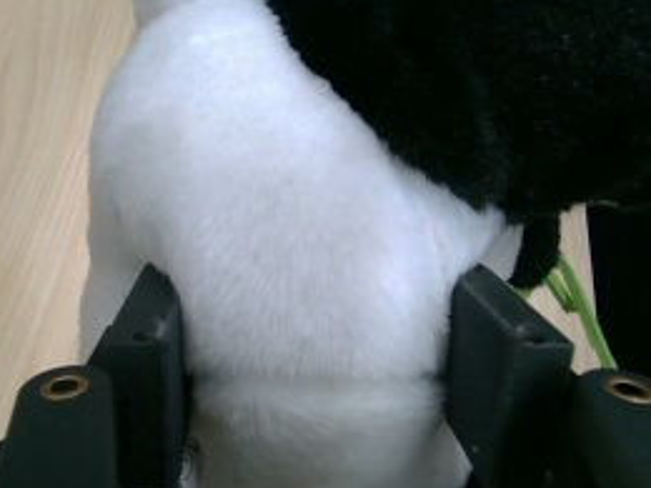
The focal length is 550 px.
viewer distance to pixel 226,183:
8.2 cm.
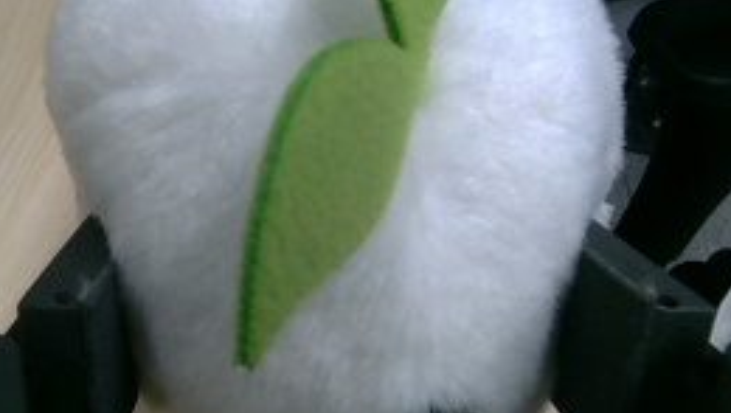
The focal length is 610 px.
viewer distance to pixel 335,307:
6.8 cm.
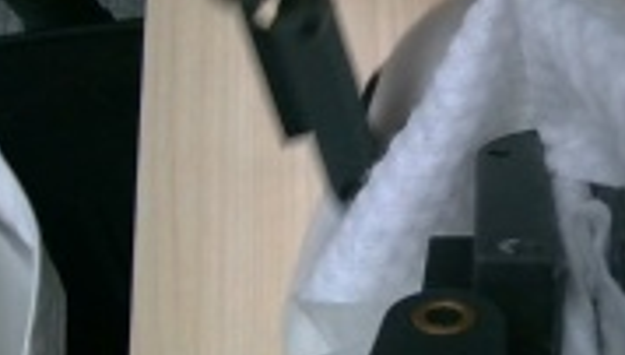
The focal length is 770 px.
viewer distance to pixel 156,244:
24.8 cm.
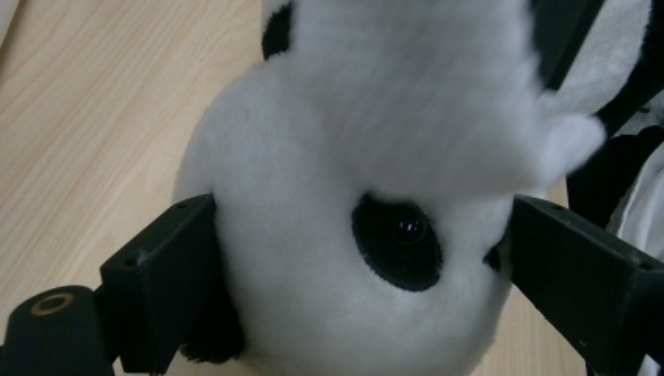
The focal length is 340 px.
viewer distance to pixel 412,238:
7.4 cm.
